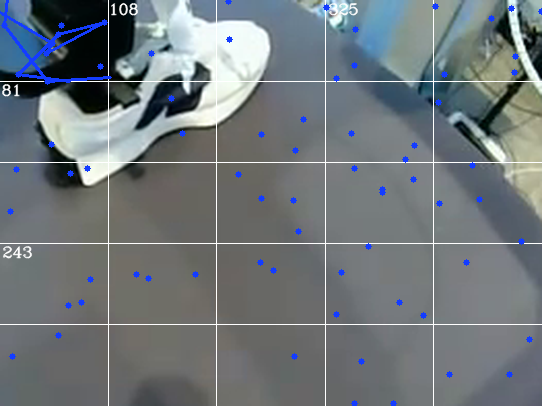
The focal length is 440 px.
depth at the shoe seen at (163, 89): 41 centimeters
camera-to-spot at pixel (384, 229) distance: 46 centimeters
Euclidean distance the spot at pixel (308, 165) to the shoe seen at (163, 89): 18 centimeters
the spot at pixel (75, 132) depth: 37 centimeters
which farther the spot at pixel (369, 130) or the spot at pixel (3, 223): The spot at pixel (369, 130)
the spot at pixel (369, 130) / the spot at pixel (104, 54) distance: 33 centimeters
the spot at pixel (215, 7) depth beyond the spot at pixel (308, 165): 12 centimeters
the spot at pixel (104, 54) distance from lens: 31 centimeters
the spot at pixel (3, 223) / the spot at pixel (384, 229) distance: 40 centimeters
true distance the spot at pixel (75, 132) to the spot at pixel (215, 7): 34 centimeters
